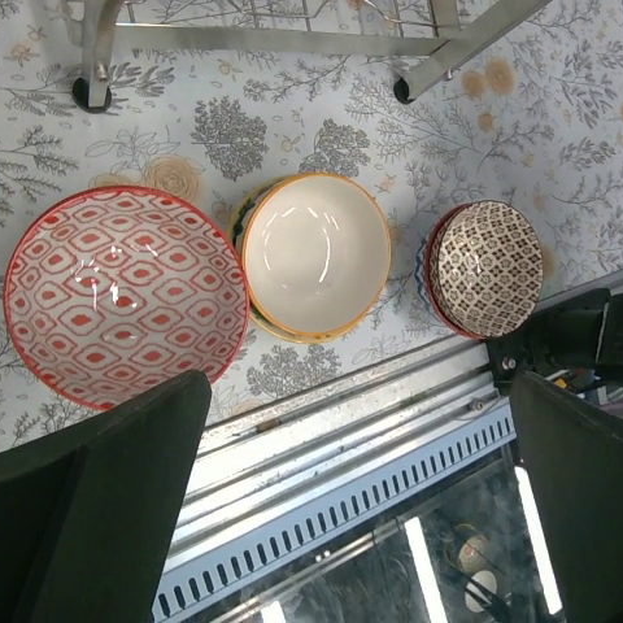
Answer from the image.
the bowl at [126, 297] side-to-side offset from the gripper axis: 6 inches to the left.
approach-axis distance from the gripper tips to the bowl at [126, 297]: 5 inches.
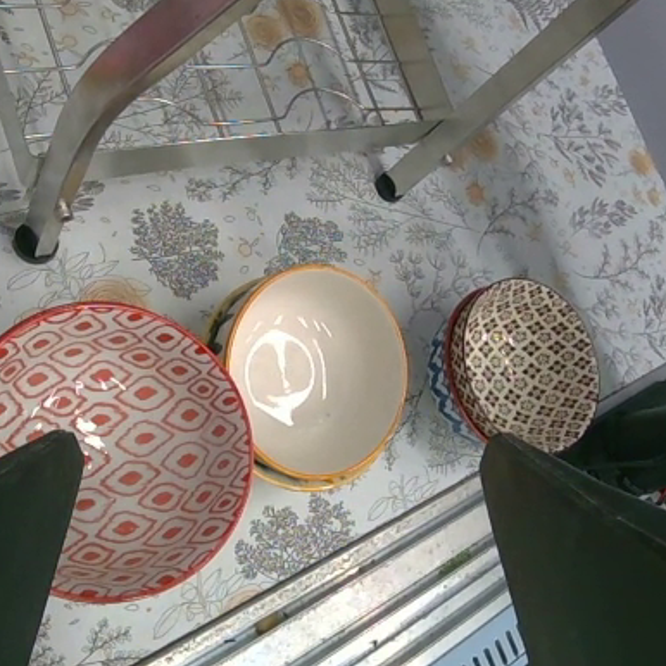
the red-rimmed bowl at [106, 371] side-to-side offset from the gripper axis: 3 inches to the left.
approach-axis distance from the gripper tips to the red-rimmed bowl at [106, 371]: 4 inches.
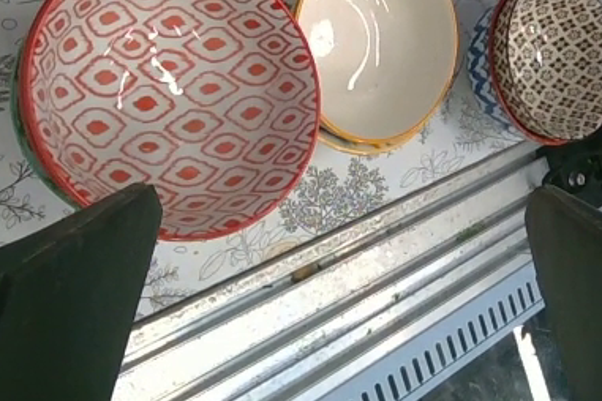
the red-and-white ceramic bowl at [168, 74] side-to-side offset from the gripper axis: 3 inches to the left.
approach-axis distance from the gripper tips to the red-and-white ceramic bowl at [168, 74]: 5 inches.
